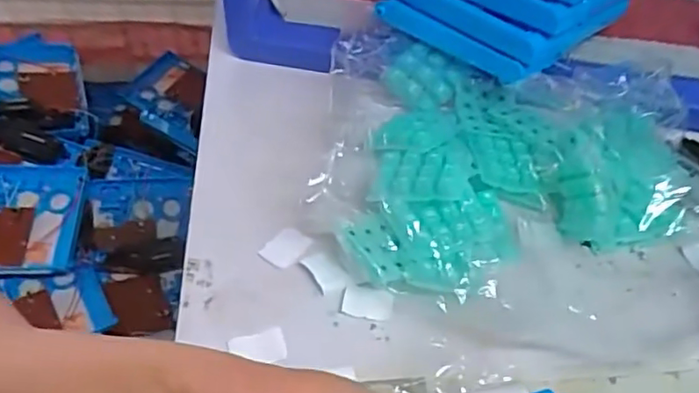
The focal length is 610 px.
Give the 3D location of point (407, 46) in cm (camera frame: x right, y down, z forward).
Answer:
(4.4, -11.3, 45.7)

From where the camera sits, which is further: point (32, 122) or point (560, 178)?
point (32, 122)

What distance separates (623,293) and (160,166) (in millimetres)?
672

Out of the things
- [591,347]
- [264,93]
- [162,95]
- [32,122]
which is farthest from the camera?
[162,95]

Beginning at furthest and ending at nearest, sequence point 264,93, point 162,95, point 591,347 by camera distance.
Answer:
point 162,95, point 264,93, point 591,347

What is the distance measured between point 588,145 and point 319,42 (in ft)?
0.720

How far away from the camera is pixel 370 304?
352mm

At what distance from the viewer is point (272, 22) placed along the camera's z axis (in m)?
0.497

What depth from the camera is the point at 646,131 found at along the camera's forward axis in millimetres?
380

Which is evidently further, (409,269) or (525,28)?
(525,28)

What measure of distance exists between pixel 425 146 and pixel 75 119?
621mm

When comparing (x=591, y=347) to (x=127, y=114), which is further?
(x=127, y=114)

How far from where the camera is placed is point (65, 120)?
84.1cm

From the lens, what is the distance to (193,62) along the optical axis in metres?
1.058

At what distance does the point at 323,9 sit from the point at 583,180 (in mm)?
267

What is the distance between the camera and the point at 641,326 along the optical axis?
1.170ft

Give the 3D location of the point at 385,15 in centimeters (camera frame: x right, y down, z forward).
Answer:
(2.8, -14.0, 46.9)

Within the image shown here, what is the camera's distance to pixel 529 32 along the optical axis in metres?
0.419

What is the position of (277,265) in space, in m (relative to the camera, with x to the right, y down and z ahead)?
(-0.044, 0.041, 0.369)

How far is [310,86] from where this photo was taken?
488 mm

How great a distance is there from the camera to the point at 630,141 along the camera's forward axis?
0.381 m

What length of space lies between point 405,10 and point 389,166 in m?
0.140

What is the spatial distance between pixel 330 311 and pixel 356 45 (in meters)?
0.211
